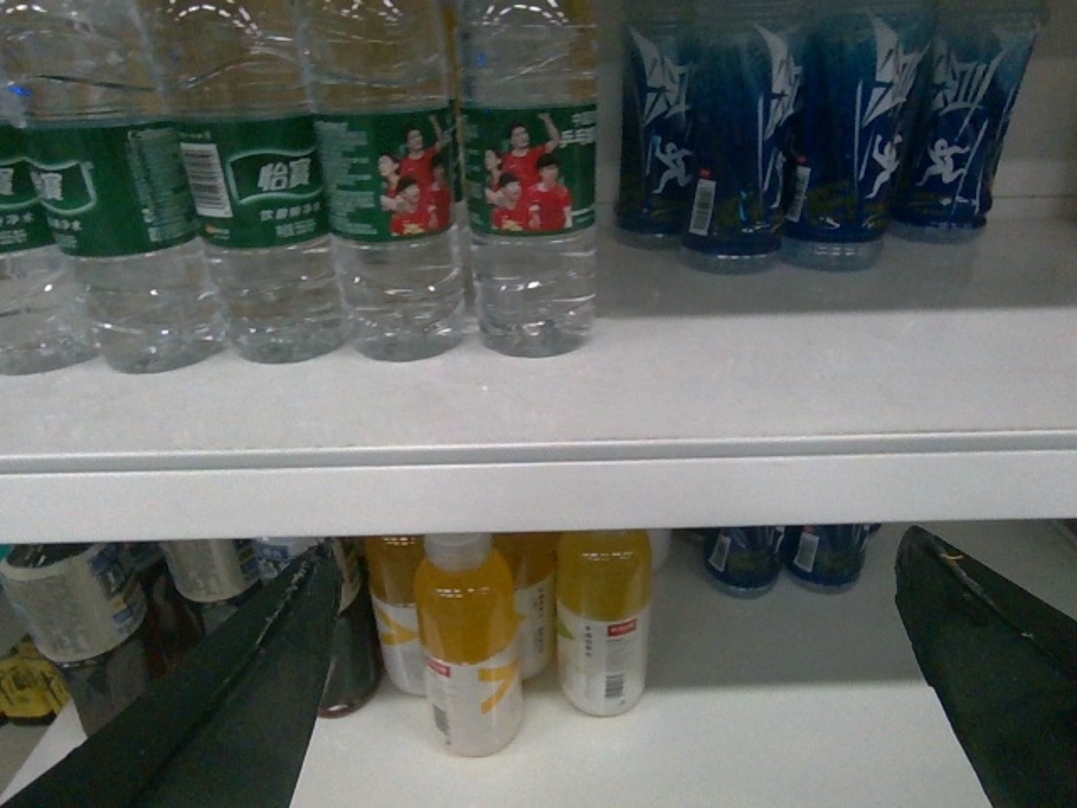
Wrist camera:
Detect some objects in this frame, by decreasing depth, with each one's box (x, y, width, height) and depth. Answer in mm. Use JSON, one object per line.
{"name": "blue plastic bottle", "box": [783, 524, 89, 69], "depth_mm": 591}
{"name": "dark brown bottle", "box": [256, 539, 126, 180], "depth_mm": 488}
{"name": "dark brown bottle", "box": [125, 542, 79, 135], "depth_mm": 485}
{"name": "orange juice bottle", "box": [493, 532, 67, 148], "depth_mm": 468}
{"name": "dark brown bottle", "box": [160, 539, 101, 97], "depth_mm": 461}
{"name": "orange juice bottle", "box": [367, 535, 59, 160], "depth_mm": 450}
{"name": "orange juice bottle", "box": [557, 530, 94, 185], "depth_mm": 440}
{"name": "orange juice bottle", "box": [416, 534, 107, 222], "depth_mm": 412}
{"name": "dark brown bottle", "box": [0, 544, 155, 192], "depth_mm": 410}
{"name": "clear plastic water bottle", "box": [0, 116, 96, 259], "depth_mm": 333}
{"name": "clear plastic water bottle", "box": [0, 0, 224, 372], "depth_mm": 290}
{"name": "clear plastic water bottle", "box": [145, 0, 202, 364], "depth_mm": 281}
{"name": "clear plastic water bottle", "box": [459, 0, 138, 357], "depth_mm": 278}
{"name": "clear plastic water bottle", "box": [296, 0, 167, 360], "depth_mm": 277}

